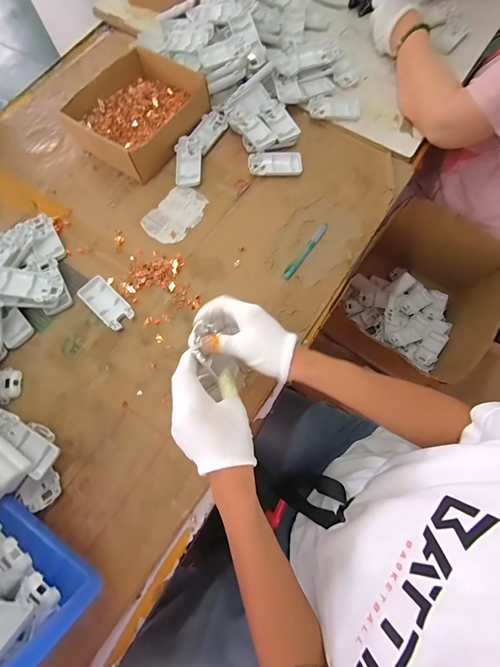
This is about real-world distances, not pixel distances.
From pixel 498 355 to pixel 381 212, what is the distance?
0.597 metres

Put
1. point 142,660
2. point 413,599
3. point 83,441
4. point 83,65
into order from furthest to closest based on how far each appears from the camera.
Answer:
point 83,65, point 142,660, point 83,441, point 413,599

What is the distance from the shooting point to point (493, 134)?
1.744ft

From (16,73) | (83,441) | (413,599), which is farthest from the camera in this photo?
(16,73)

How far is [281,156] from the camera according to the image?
0.573m

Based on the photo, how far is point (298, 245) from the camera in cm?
53.7

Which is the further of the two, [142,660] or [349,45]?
[349,45]

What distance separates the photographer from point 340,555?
0.337 m

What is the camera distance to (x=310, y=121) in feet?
1.955

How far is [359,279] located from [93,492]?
77.6 cm

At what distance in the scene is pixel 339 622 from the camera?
285 mm

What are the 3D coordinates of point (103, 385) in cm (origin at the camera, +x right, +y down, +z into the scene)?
(-21.8, 7.7, 47.4)

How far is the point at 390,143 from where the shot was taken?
587 millimetres

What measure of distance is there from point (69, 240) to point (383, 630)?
24.97 inches

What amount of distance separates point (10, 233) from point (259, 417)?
1.623 ft

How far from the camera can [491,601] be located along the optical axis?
201mm

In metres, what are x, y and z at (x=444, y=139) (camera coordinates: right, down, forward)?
(0.338, -0.337, 0.553)

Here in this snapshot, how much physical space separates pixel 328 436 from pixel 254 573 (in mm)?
293

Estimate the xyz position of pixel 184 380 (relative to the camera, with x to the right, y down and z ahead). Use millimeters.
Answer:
(-69, 49, 338)

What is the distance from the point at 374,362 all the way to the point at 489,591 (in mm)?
576

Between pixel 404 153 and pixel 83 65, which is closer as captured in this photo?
pixel 404 153

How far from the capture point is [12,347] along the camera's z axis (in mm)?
482
